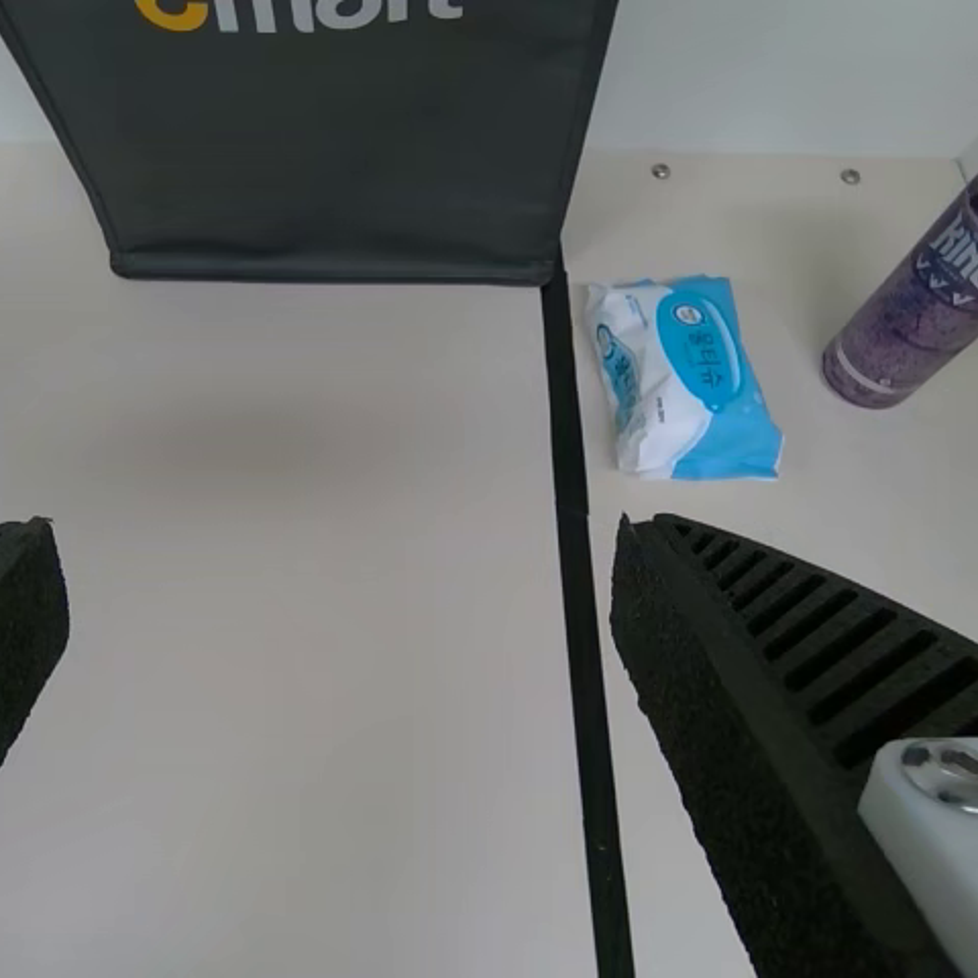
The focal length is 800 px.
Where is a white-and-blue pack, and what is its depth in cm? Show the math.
Position in the image: (683, 388)
Endpoints: (664, 283), (705, 478)
Size in pixels = √((705 − 664)² + (478 − 283)²) = 199 px
True size ≈ 12.0 cm
Distance = focal length × true size ÷ size in pixels = 800 × 12.0 ÷ 199 = 48.2 cm
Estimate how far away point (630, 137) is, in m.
0.594
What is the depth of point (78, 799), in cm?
39.9
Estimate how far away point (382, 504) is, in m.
0.471
